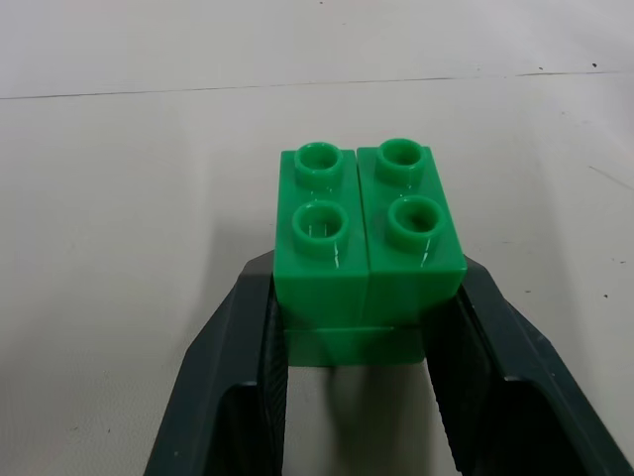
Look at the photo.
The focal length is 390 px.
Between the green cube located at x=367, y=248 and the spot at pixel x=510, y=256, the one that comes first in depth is the green cube located at x=367, y=248.
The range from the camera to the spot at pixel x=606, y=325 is 0.099 metres.
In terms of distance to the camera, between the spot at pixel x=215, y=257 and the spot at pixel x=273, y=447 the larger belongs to the spot at pixel x=215, y=257.
